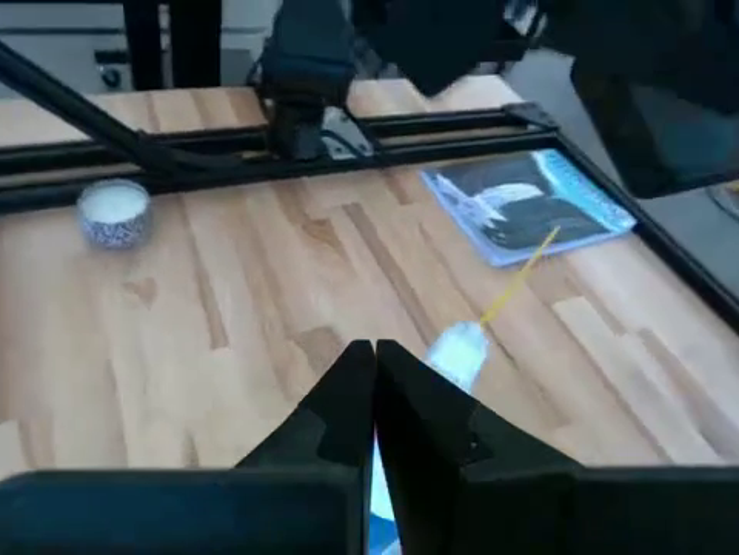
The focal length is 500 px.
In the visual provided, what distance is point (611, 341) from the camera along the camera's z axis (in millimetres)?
496

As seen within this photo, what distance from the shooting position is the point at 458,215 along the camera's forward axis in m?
0.557

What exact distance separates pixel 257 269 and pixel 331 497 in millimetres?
429

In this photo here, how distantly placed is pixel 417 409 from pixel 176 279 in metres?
0.390

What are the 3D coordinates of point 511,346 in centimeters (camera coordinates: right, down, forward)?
(12.7, 6.2, 46.3)

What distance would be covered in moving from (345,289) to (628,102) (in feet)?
0.973

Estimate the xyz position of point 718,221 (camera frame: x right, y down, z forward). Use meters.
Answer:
(1.627, -0.263, 2.463)

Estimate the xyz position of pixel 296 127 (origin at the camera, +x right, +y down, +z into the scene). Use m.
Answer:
(-0.075, -0.152, 0.502)

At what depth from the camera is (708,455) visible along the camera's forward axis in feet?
1.430

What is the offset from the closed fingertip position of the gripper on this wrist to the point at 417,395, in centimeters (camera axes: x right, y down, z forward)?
(0.5, -0.1, -3.2)

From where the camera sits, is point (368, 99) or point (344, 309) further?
point (368, 99)

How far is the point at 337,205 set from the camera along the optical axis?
0.530 meters

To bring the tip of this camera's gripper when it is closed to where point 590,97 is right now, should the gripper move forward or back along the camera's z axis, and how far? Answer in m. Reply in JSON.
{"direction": "forward", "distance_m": 0.102}

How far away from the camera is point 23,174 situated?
17.60 inches

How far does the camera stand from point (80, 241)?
424 mm

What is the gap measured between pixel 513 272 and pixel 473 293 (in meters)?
0.061

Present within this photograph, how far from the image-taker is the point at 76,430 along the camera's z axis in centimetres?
32.2

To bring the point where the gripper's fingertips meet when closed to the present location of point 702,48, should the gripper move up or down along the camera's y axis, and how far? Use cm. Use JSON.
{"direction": "up", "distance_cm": 9.7}

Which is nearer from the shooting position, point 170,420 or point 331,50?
point 170,420

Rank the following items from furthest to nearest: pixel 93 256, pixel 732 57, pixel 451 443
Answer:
pixel 93 256 > pixel 732 57 > pixel 451 443

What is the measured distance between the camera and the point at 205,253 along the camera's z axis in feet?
1.471

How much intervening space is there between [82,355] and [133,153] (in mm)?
187

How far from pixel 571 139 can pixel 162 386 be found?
2.018 ft

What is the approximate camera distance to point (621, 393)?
456 millimetres

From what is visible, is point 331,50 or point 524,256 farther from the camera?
point 524,256

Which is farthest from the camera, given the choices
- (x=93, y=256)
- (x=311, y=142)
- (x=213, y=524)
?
(x=311, y=142)

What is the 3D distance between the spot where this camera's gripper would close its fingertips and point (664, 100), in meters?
0.164
